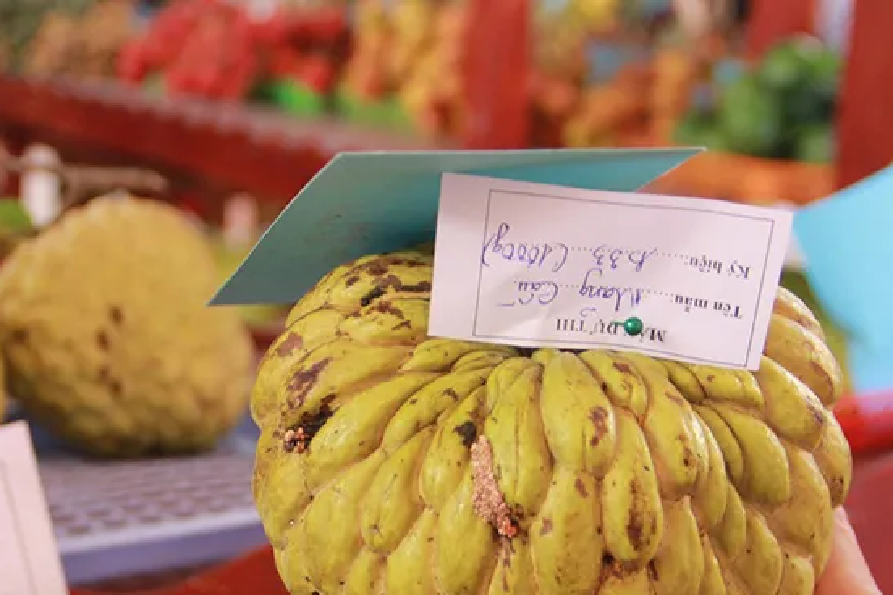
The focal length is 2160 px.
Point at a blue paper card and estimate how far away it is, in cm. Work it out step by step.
Pixel: (410, 207)
Endpoints: (211, 299), (701, 149)
Size in the image = sqrt((701 - 211)^2 + (299 - 149)^2) = 512 px
Real size ≈ 11.6 cm
Distance from the camera = focal length * real size / size in the image = 2160 * 11.6 / 512 = 48.9 cm
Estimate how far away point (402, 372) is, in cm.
47.3
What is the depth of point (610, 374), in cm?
46.0
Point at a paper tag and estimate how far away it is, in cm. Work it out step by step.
Pixel: (605, 272)
Endpoints: (437, 256), (777, 285)
Size in the image = sqrt((777 - 437)^2 + (285 - 256)^2) = 341 px
Real size ≈ 7.5 cm
Distance from the camera = focal length * real size / size in the image = 2160 * 7.5 / 341 = 47.5 cm
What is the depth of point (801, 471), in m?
0.472
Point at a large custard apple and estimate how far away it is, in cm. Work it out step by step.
Pixel: (544, 518)
Endpoints: (262, 440), (811, 590)
Size in the image = sqrt((811 - 262)^2 + (590 - 440)^2) = 569 px
Real size ≈ 12.2 cm
Distance from the camera = focal length * real size / size in the image = 2160 * 12.2 / 569 = 46.3 cm
